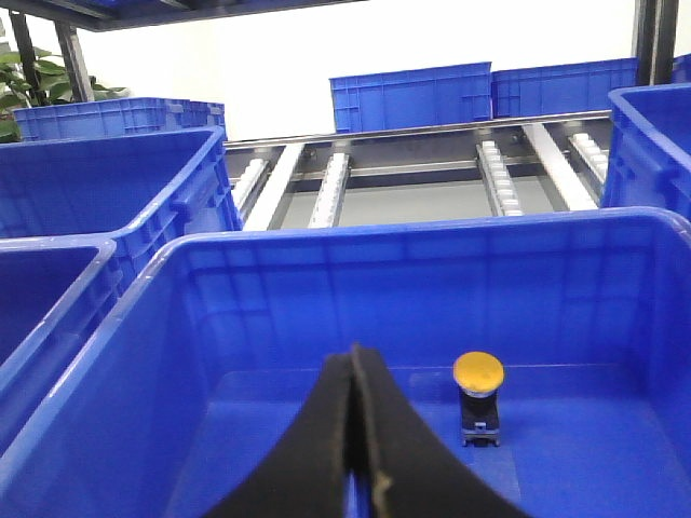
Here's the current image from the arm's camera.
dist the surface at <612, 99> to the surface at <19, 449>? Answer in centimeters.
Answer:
~68.8 cm.
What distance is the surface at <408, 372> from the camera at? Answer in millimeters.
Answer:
~515 mm.
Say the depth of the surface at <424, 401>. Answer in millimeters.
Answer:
~486 mm.
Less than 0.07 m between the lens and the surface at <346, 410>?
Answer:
Nope.
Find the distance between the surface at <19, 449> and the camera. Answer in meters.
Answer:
~0.287 m.
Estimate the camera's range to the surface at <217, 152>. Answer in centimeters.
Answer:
~71.6 cm.
